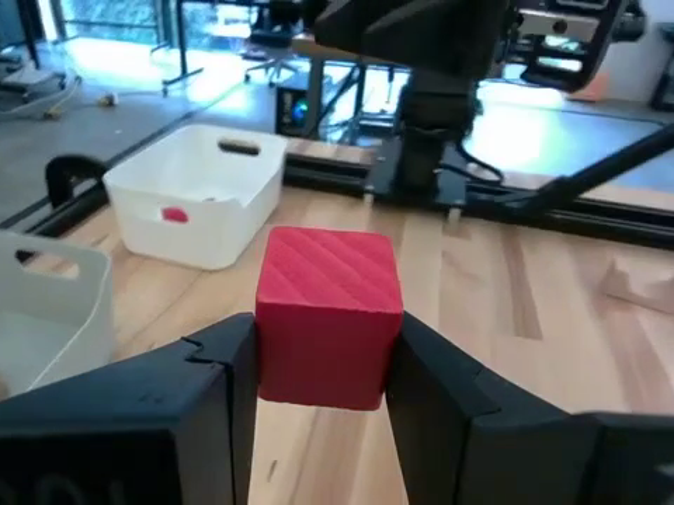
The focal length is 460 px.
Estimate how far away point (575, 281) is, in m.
0.460
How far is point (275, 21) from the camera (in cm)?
332.5
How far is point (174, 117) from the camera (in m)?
3.352
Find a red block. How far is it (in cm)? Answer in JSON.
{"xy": [330, 306], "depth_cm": 9.1}
